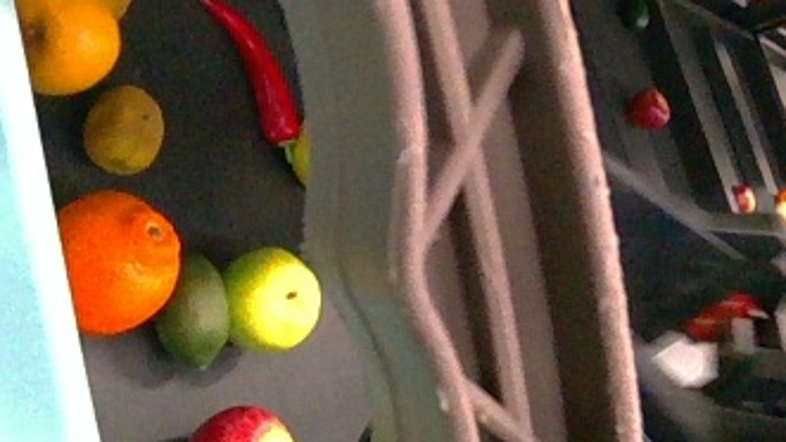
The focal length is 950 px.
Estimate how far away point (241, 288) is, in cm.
67.3
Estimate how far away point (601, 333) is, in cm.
6.6
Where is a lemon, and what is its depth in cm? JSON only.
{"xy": [122, 129], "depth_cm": 64.0}
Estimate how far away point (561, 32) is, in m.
0.065
